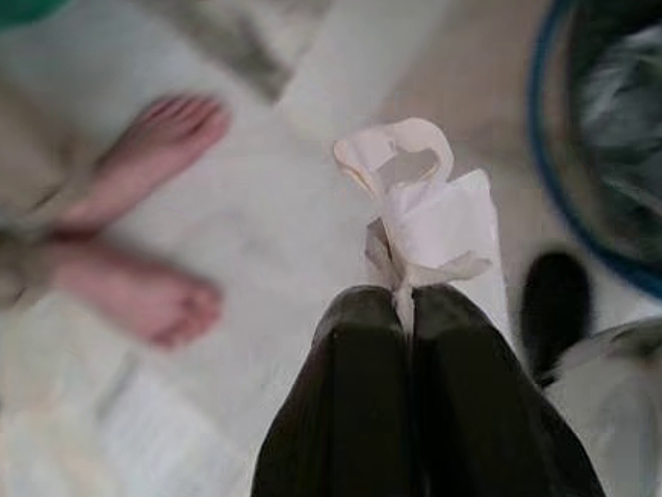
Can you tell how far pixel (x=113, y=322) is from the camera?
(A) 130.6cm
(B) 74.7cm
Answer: (B)
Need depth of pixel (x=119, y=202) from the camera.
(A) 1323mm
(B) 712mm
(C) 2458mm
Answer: (B)
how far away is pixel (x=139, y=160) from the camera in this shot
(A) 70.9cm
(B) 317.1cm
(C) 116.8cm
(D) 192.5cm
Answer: (A)
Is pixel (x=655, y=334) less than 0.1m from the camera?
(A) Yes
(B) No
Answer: (B)
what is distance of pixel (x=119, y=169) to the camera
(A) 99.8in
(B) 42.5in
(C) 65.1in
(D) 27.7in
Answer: (D)
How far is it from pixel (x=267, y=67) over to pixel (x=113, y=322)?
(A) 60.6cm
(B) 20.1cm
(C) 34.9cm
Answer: (C)
